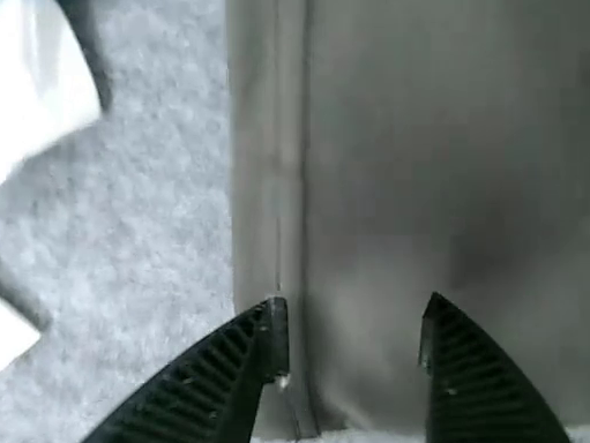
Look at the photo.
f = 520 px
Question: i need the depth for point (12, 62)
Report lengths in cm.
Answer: 11.5

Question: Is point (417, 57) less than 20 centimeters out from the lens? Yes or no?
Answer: Yes.

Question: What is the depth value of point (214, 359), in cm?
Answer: 10.6

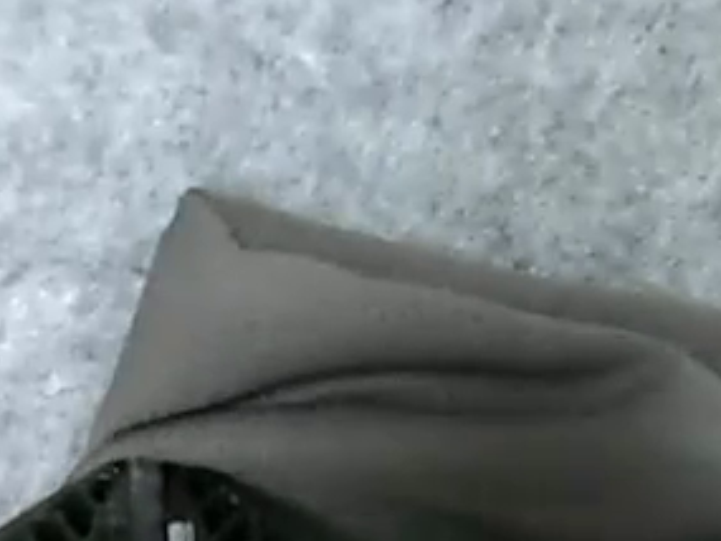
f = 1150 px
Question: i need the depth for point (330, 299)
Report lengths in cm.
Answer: 11.7

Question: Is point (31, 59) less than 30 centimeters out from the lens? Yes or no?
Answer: Yes.

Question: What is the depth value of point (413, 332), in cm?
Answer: 12.0

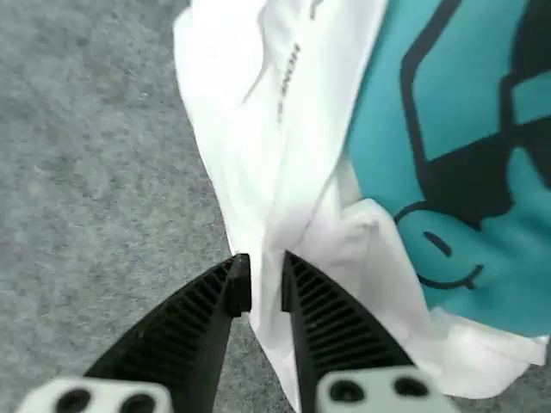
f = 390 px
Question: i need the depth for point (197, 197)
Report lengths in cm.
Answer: 18.4

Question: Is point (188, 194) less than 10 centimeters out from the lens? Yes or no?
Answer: No.

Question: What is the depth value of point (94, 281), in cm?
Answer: 19.9

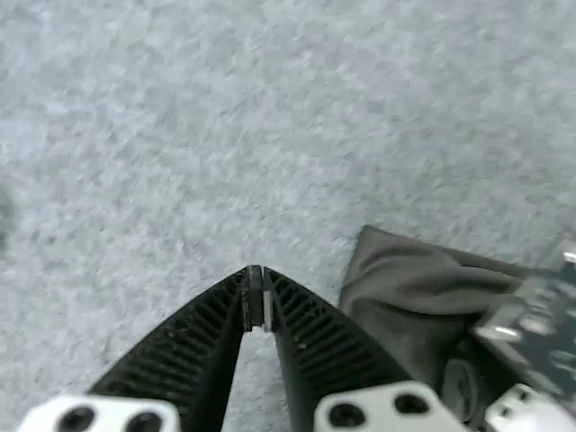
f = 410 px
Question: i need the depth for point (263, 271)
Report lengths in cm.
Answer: 13.1

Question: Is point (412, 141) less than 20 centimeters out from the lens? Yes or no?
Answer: No.

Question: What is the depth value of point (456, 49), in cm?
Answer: 23.6

